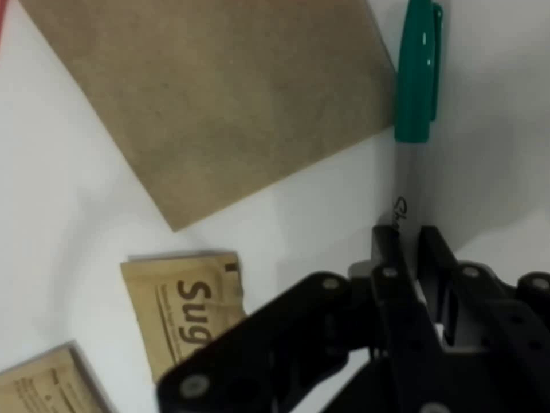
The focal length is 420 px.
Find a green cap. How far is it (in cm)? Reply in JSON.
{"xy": [417, 86], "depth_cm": 14.4}
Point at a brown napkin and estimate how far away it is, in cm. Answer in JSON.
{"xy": [236, 86], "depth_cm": 15.2}
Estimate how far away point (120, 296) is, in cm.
17.7
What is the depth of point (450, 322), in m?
0.13
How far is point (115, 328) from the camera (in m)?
0.18
